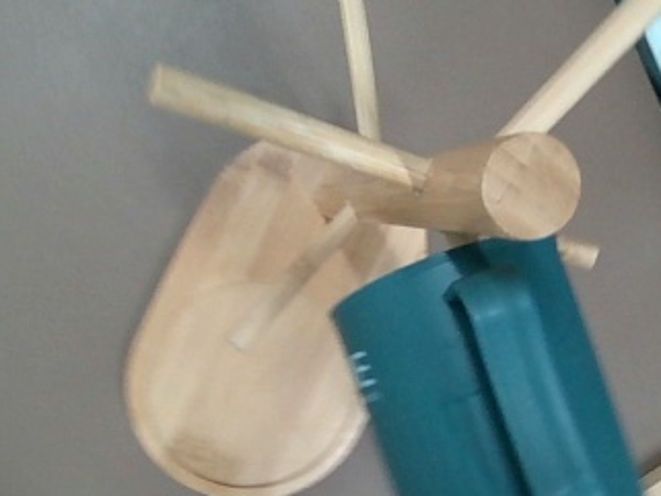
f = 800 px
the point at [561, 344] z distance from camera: 21.0 centimeters.
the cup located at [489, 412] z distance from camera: 21.5 centimeters.
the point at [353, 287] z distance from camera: 45.9 centimeters.
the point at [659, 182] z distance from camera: 49.5 centimeters.
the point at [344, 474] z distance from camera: 47.3 centimeters.
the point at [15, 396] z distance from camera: 44.4 centimeters.
